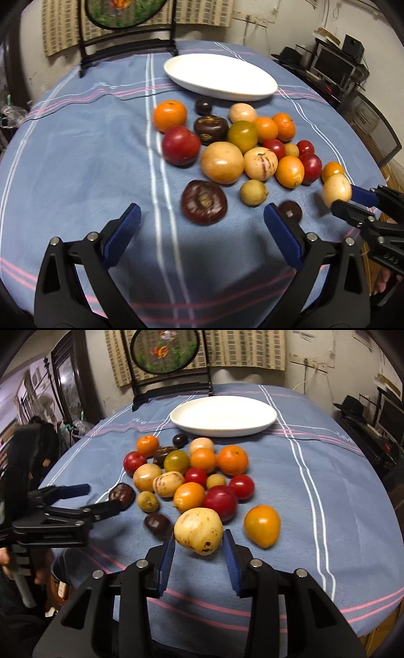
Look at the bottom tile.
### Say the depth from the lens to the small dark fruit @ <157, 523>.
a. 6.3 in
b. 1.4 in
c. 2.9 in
a. 6.3 in

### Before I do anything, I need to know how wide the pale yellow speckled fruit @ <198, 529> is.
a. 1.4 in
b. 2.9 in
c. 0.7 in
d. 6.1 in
a. 1.4 in

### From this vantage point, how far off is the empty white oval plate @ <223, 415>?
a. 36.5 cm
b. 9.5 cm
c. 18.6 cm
a. 36.5 cm

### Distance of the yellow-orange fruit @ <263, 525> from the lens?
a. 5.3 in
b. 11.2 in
a. 5.3 in

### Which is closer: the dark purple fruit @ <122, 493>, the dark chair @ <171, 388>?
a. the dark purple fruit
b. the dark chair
a. the dark purple fruit

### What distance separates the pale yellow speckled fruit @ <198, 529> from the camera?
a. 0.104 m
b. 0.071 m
a. 0.104 m

